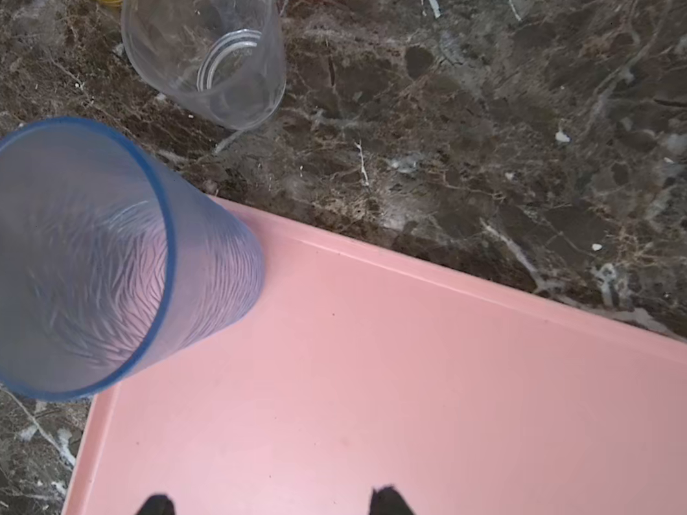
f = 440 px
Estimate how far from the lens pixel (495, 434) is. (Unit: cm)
Approximately 24.6 centimeters
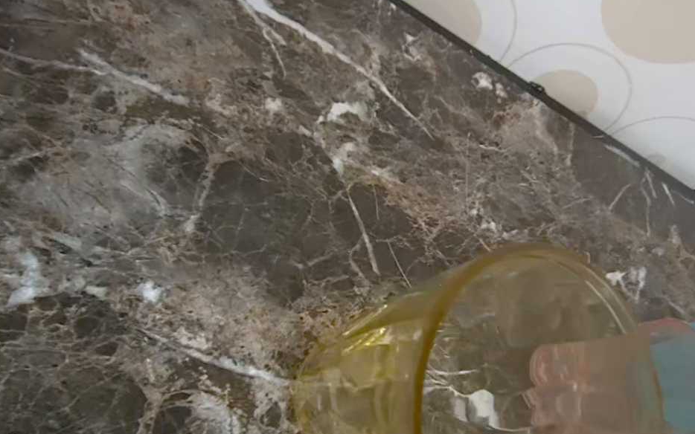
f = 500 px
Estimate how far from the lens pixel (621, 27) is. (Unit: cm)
Approximately 31.4 centimeters
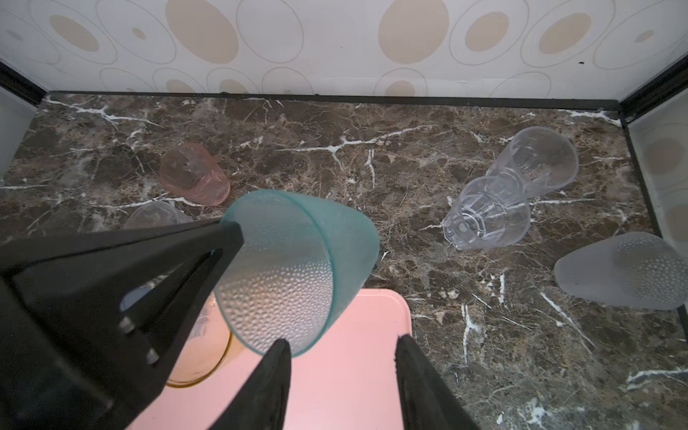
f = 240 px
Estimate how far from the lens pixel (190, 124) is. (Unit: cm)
Approximately 45.5 centimeters
